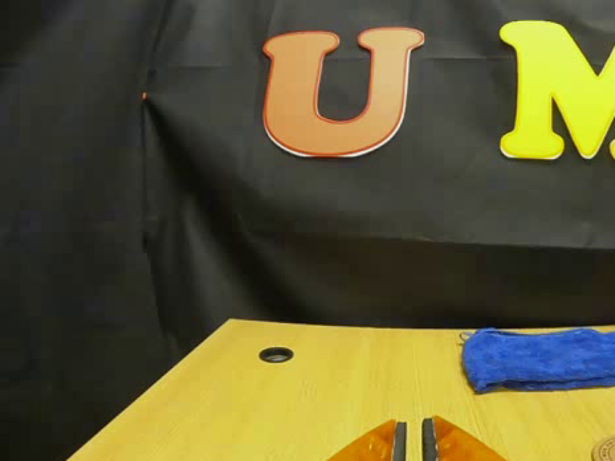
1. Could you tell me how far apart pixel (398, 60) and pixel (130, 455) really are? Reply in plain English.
It comes to 77.2 centimeters.
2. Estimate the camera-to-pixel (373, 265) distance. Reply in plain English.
Somewhere near 71.2 centimeters.
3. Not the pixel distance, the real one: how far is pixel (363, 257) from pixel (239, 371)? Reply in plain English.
30.1 centimeters
